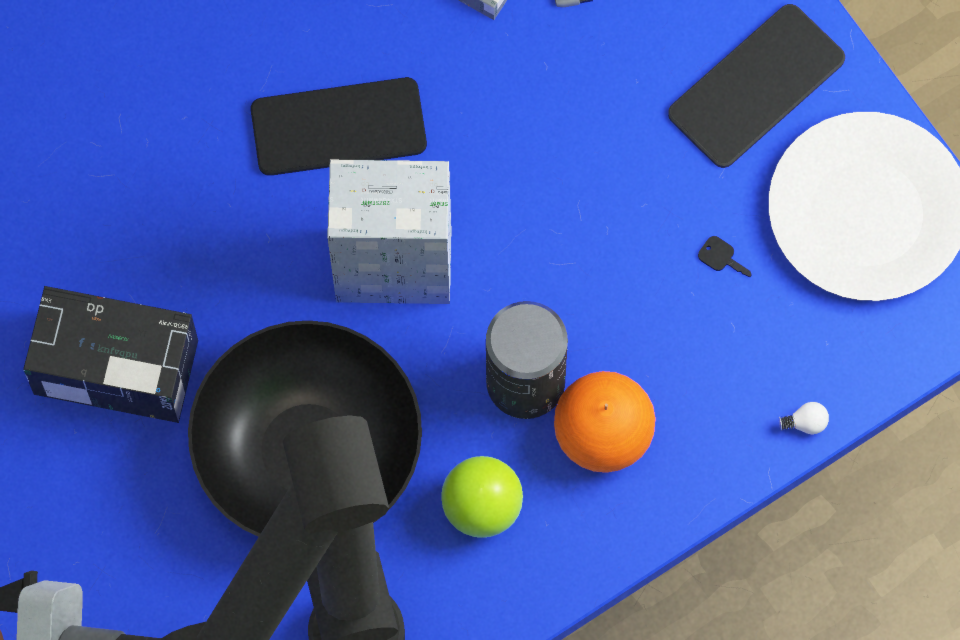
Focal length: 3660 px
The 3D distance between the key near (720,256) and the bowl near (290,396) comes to 0.4 m.
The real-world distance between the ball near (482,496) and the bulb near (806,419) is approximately 0.3 m.
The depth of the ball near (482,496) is 3.0 m.
